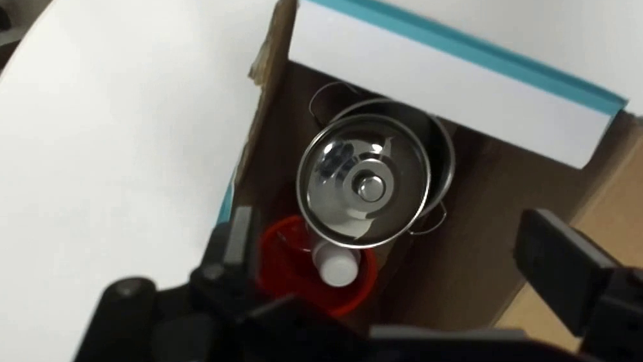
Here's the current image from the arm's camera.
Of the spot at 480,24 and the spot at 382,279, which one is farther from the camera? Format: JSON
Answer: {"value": "spot at 382,279"}
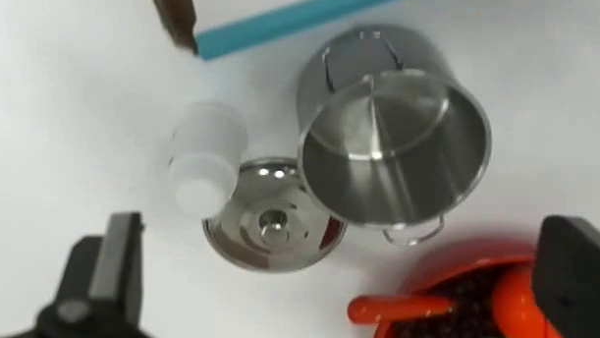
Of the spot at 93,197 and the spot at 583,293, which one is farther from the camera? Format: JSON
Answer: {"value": "spot at 93,197"}
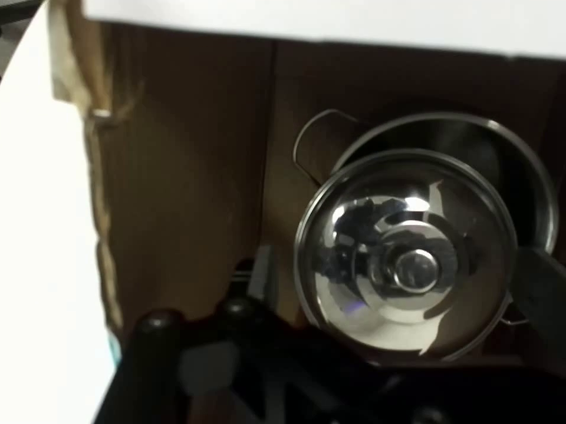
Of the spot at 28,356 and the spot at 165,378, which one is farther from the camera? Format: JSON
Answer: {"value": "spot at 28,356"}
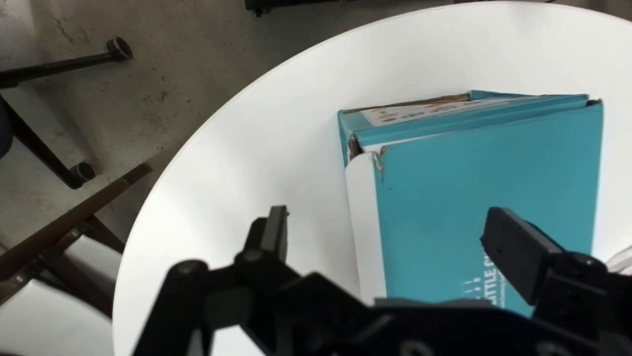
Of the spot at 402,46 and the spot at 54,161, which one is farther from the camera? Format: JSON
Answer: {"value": "spot at 54,161"}
